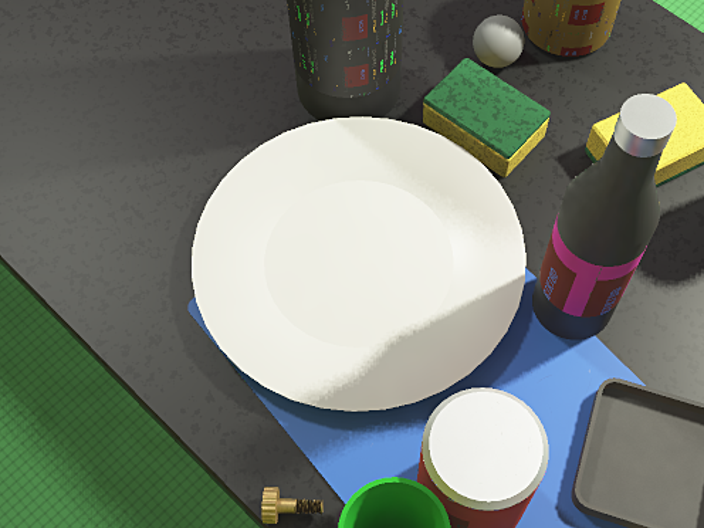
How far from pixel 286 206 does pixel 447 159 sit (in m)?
0.133

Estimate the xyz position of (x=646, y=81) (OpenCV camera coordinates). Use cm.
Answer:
(24.9, -15.4, 82.4)

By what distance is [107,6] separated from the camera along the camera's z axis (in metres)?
0.876

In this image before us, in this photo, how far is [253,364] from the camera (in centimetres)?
69.3

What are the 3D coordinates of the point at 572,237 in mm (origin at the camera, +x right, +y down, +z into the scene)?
(137, -16, 604)

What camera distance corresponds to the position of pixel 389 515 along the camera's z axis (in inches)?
24.40

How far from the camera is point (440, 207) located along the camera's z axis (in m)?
0.761

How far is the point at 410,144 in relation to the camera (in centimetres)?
78.1

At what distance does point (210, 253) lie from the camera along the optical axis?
73.8cm

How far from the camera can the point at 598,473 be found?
662 mm

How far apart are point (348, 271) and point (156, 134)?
207 millimetres

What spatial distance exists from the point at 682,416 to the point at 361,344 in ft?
0.762

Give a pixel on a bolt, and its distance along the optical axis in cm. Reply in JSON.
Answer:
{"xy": [286, 506], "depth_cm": 64.5}

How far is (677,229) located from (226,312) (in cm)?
35.4

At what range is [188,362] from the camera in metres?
0.713
